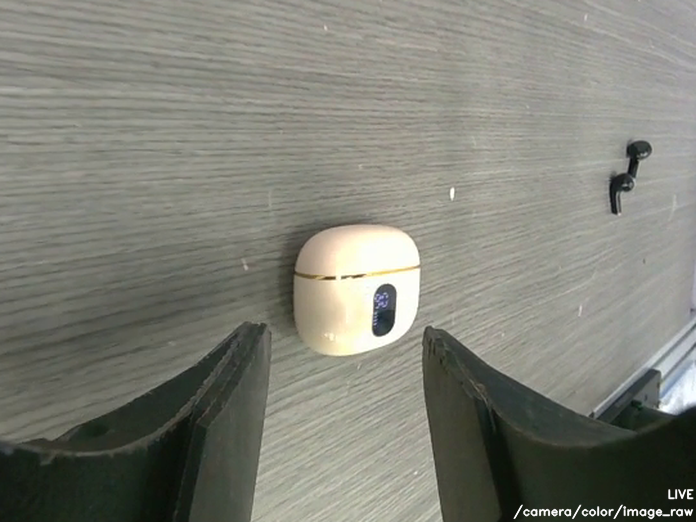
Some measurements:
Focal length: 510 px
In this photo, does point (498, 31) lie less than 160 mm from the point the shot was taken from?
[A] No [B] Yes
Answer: [A]
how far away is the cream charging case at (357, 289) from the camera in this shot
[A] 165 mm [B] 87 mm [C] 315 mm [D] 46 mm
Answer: [A]
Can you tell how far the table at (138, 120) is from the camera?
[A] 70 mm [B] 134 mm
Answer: [B]
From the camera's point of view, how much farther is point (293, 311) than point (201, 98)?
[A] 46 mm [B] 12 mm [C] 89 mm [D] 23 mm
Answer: [D]
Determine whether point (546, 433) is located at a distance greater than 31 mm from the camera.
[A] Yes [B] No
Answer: [A]
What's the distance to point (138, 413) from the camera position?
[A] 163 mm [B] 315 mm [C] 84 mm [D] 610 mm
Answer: [C]
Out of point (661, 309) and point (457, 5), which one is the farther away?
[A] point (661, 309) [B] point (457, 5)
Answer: [A]
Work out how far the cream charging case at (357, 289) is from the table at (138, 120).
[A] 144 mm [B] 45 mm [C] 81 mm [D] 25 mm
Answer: [C]
